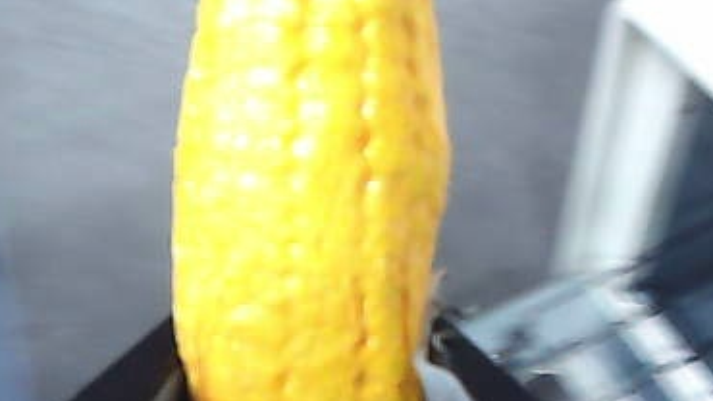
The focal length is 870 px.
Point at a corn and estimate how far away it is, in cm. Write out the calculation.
Position in the image: (313, 132)
Opposite edges: (174, 230), (436, 230)
Span in the image = 436 - 174 = 262 px
Actual span ~ 3.1 cm
Distance from the camera = focal length * actual span / span in the image = 870 * 3.1 / 262 = 10.3 cm
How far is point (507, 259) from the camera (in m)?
0.458
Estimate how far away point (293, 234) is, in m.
0.096
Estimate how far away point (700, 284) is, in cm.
38.9
